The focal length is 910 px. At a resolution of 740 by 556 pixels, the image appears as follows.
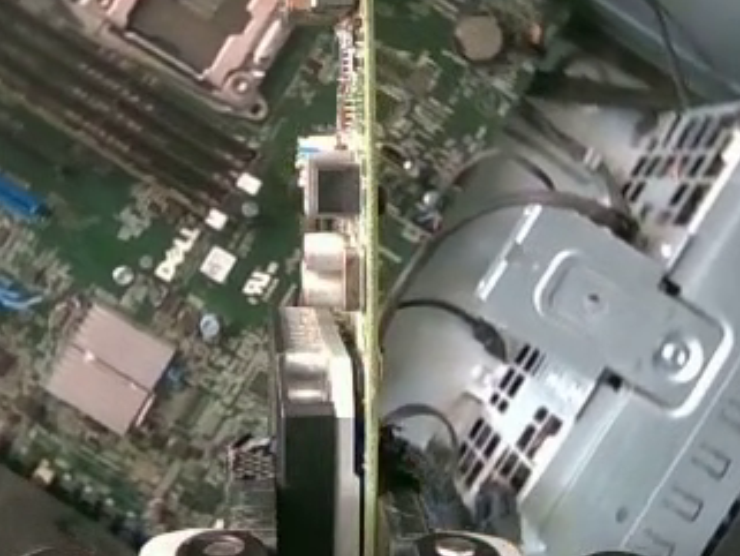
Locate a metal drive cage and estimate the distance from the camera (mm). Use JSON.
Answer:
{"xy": [697, 335], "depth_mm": 344}

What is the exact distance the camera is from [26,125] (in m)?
0.378

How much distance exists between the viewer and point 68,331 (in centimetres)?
39.1

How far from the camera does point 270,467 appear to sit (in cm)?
14.0

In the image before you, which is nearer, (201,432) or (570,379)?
(570,379)

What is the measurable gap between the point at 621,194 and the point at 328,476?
317mm

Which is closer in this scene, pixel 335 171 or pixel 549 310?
pixel 335 171

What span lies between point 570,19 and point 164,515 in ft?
0.944

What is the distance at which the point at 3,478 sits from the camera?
1.190ft

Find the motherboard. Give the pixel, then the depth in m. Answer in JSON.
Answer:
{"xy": [74, 104], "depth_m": 0.379}

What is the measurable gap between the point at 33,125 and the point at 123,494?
168 millimetres

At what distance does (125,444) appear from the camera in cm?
40.1

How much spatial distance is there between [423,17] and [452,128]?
0.166 feet

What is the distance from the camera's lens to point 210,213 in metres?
0.376

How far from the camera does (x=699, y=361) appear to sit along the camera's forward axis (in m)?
0.345

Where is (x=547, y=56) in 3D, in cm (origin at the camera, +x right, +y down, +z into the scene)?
(8.0, -10.1, 41.4)

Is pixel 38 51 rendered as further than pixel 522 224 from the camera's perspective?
Yes

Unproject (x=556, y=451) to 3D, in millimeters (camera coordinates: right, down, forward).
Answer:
(67, 62, 343)

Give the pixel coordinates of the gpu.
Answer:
[340, 220]

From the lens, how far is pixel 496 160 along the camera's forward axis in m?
0.417
